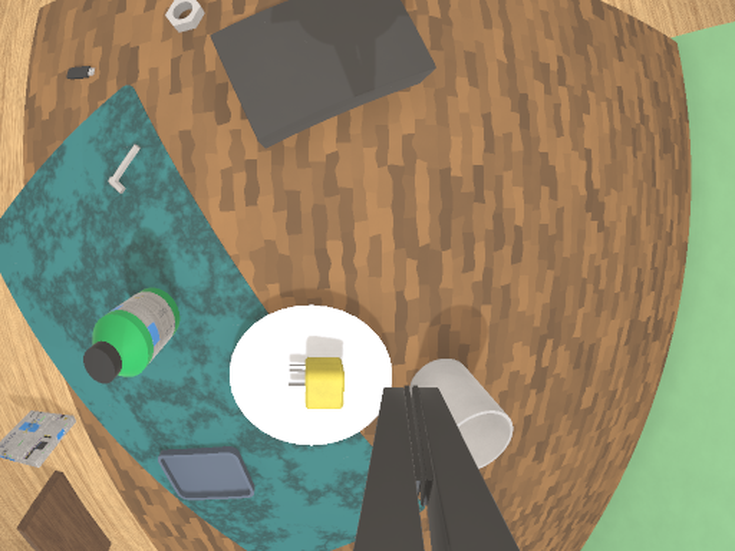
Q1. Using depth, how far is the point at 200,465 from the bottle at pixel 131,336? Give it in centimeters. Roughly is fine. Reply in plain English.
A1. Roughly 23 cm.

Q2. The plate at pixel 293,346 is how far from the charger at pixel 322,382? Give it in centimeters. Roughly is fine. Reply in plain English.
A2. I get 5 cm.

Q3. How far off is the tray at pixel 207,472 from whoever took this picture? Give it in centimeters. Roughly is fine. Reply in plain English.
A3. Around 36 cm.

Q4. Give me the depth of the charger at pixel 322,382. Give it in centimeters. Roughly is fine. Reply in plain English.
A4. 31 cm, roughly.

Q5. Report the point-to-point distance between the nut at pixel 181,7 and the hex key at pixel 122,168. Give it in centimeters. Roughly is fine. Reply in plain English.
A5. Looks like 17 cm.

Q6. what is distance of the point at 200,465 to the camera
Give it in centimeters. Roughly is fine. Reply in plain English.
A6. About 36 cm.

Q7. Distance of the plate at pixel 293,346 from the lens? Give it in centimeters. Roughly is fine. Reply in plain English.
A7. Looks like 34 cm.

